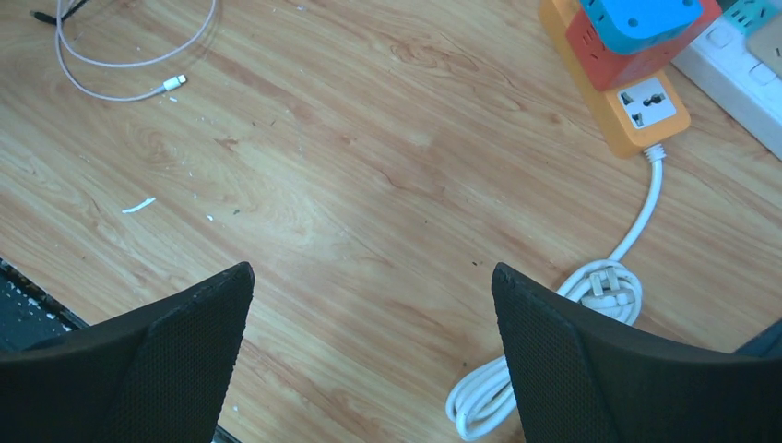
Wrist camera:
[request] In which lateral direction, left or right, does the socket at (x=764, y=43) sit relative to the gripper?
[reply] right
[request] How much approach distance remains between the fingertips and the socket at (x=764, y=43), in inches? No need to be exact.
[reply] 8
